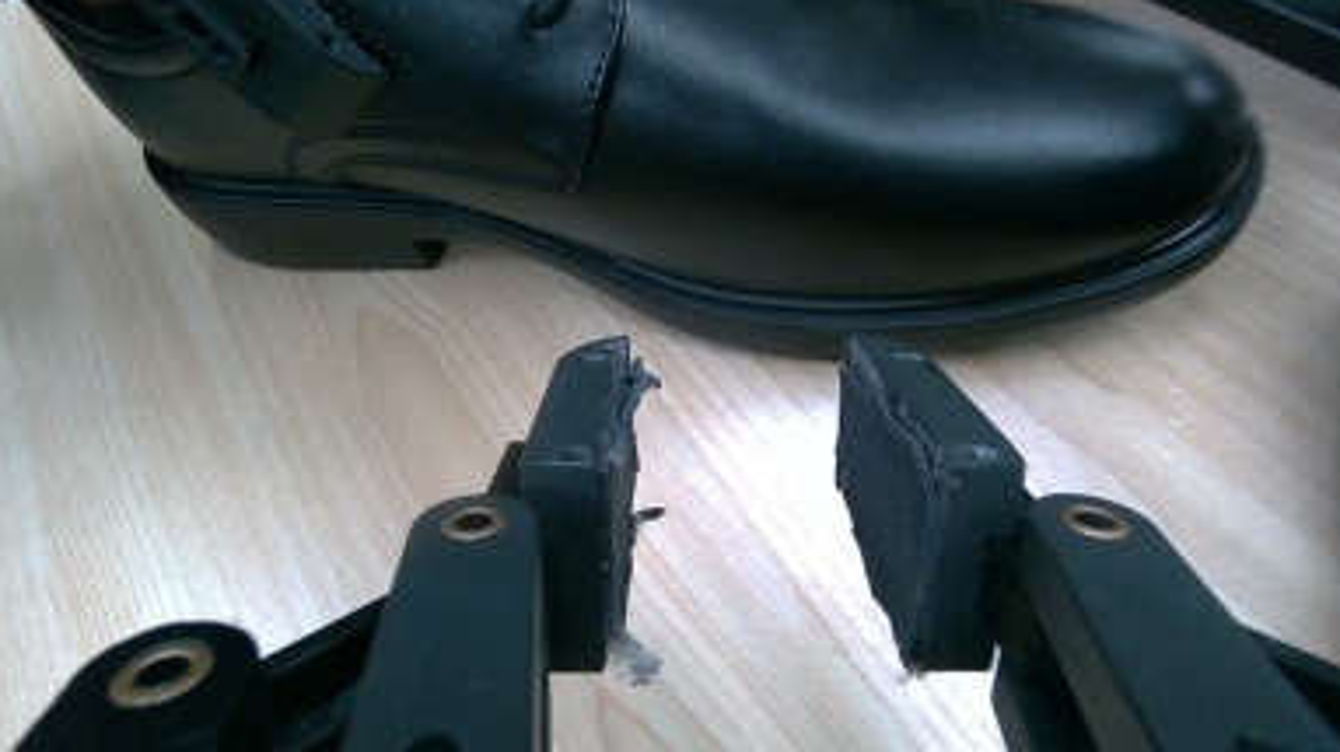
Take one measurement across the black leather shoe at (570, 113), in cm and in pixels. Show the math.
Actual span ~ 25.8 cm
Opposite edges: (49, 26), (1239, 226)
Apparent span = sqrt((1239 - 49)**2 + (226 - 26)**2) = 1207 px
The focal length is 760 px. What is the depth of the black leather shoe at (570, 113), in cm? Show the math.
Distance from the camera = focal length * actual span / apparent span = 760 * 25.8 / 1207 = 16.2 cm
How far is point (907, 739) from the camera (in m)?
0.144
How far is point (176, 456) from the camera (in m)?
0.209
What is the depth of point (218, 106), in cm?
17.0
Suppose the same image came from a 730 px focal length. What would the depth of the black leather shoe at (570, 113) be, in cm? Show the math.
Distance from the camera = focal length * actual span / apparent span = 730 * 25.8 / 1207 = 15.6 cm
